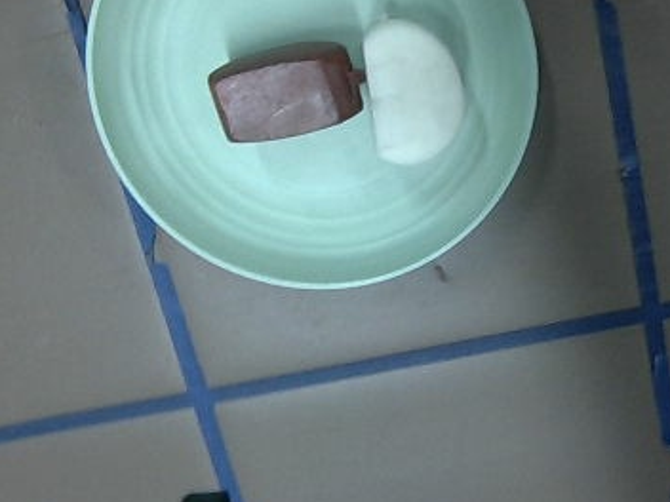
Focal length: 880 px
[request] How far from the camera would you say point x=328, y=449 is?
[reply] 0.486 metres.
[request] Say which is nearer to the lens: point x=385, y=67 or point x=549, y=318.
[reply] Point x=385, y=67.
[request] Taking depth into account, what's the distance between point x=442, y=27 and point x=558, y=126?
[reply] 0.074 metres.
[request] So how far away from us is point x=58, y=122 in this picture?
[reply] 0.433 metres.
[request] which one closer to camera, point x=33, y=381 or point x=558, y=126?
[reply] Point x=558, y=126.
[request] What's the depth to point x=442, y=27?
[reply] 0.396 metres.
